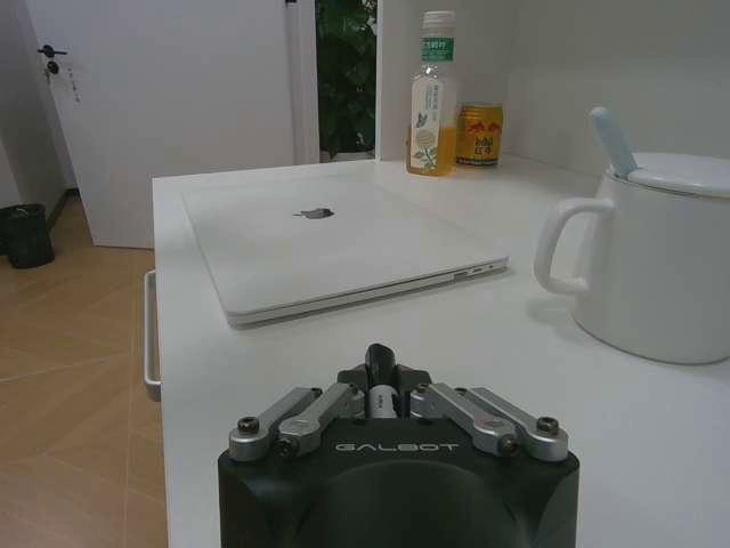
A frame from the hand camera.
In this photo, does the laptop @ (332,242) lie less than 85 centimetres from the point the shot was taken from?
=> yes
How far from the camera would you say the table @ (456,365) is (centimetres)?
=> Its depth is about 23.8 centimetres.
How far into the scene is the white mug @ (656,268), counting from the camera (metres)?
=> It's about 0.223 metres away.
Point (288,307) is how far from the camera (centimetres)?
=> Roughly 27.4 centimetres from the viewpoint.
